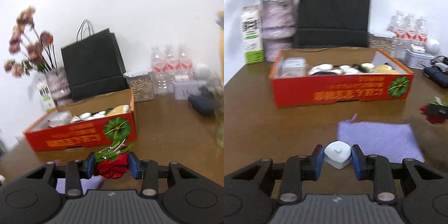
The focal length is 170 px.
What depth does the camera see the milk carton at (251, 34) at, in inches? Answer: The milk carton at (251, 34) lies at roughly 20.0 in from the camera.
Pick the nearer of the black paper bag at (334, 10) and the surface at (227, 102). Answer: In the comparison between the black paper bag at (334, 10) and the surface at (227, 102), the closer to the camera is the surface at (227, 102).
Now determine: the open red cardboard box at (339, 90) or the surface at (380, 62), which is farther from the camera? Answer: Of the pair the open red cardboard box at (339, 90) and the surface at (380, 62), the one farther out is the surface at (380, 62).
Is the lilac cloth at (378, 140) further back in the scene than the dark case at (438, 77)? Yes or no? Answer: no
